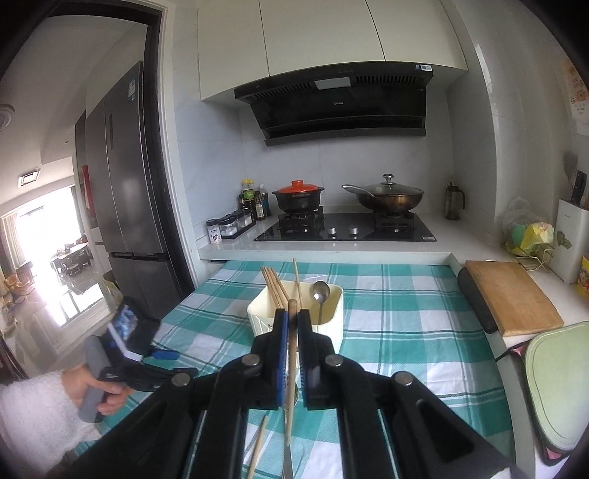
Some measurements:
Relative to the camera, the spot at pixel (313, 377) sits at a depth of 71 millimeters.
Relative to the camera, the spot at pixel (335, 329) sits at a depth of 376 millimeters.
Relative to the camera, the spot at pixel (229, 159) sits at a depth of 1183 millimeters.
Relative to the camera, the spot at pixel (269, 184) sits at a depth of 1366 millimeters.
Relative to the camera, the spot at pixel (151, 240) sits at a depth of 1005 millimeters.
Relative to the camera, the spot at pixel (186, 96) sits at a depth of 789 millimeters.
